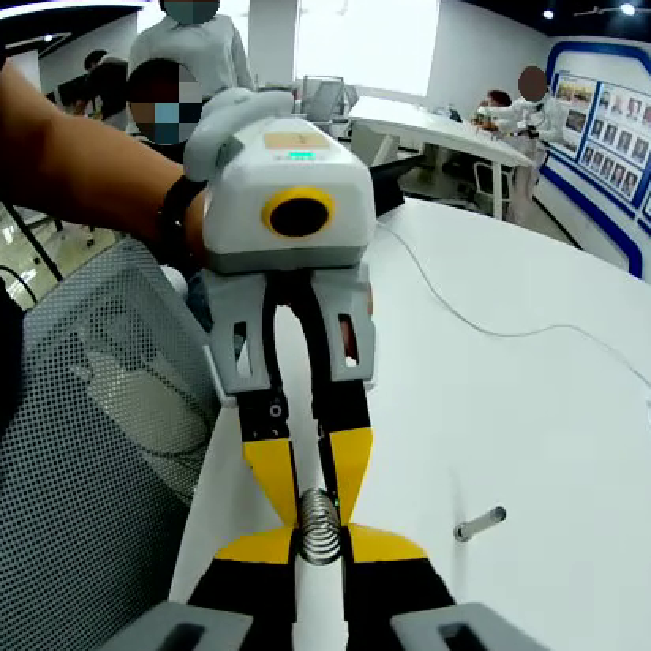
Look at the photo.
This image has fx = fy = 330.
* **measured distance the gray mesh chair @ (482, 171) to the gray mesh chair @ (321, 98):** 1352 mm
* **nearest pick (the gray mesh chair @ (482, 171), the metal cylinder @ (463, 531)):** The metal cylinder
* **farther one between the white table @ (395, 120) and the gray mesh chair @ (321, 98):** The gray mesh chair
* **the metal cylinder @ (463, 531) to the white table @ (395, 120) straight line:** 2139 mm
